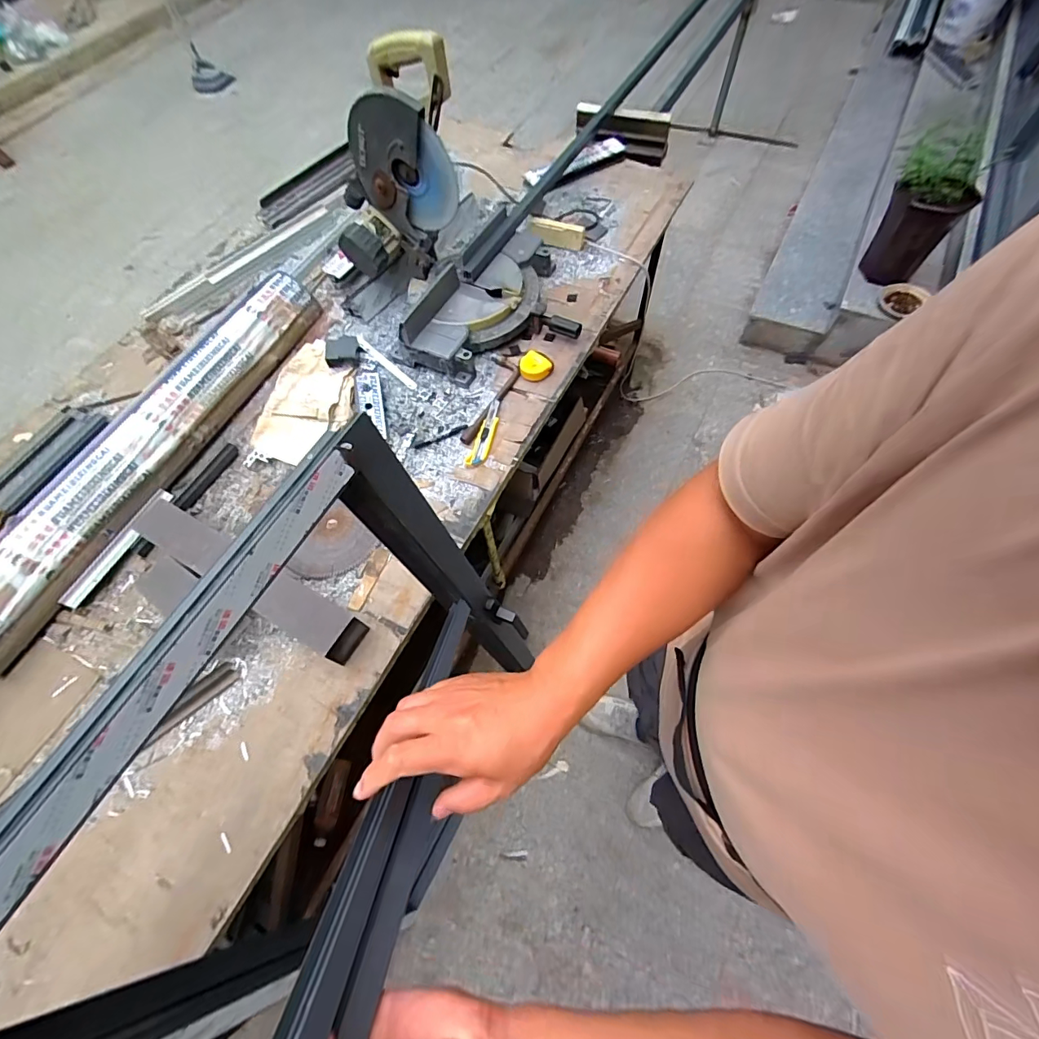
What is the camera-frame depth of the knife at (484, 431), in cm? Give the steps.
Opposite edges: (500, 401), (467, 467)
Real size across the view ≈ 16.8 cm
Size in the image = √((500 − 467)² + (467 − 401)²) = 74 px
Focal length ≈ 470 px
Depth = focal length × real size ÷ size in the image = 470 × 16.8 ÷ 74 = 106.7 cm
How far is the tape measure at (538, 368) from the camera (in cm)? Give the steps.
Opposite edges: (517, 365), (553, 365)
Real size across the view ≈ 8.7 cm
Size in the image = 553 − 517 = 36 px
Depth = focal length × real size ÷ size in the image = 470 × 8.7 ÷ 36 = 113.6 cm
